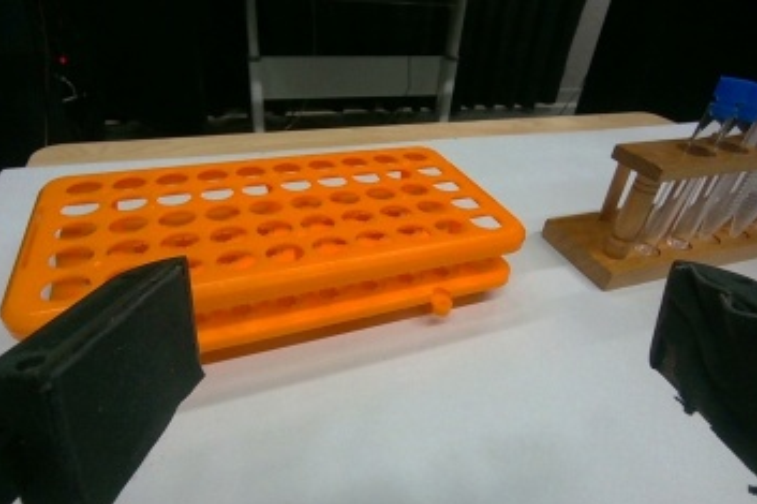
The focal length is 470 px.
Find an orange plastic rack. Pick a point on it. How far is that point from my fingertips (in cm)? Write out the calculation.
Where the fingertips would meet: at (419, 288), depth ≈ 11.4 cm
Orange plastic rack: at (331, 239), depth ≈ 23.4 cm
Ahead = object depth − fingertip depth = 23.4 − 11.4 = 12.0 cm
Right of the fingertips ≈ -3.4 cm
Down from the fingertips ≈ -1.7 cm
Straight-line distance = √(ahead² + right² + down²) = √(12.0² + (-3.4)² + (-1.7)²) = 12.6 cm
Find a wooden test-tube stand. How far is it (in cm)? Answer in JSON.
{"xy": [592, 236], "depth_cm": 32.0}
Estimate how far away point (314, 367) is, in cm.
22.6
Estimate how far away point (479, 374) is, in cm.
23.1
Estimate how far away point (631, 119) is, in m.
0.661
